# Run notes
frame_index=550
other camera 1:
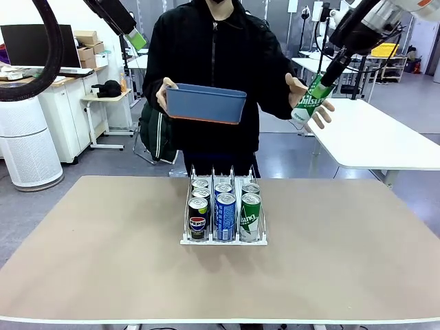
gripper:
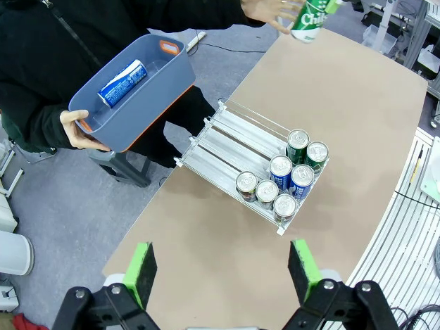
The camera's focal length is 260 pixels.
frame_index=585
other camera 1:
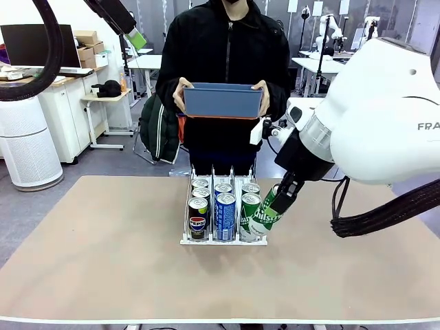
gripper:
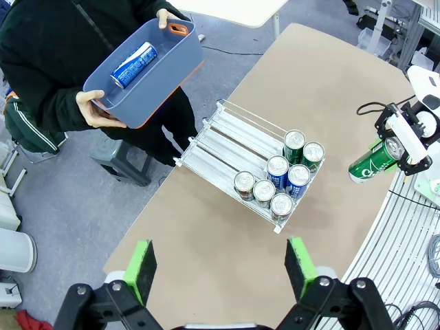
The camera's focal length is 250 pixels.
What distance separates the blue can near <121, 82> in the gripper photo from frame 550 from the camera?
The blue can near <121, 82> in the gripper photo from frame 550 appears at a camera distance of 59.2 cm.
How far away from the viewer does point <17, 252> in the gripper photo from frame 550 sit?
From the lens, point <17, 252> in the gripper photo from frame 550 is about 157.4 cm away.
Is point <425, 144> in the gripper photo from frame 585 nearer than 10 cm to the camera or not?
no
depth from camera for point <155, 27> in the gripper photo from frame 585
Point <155, 27> in the gripper photo from frame 585 has a depth from the camera of 61.9 cm.
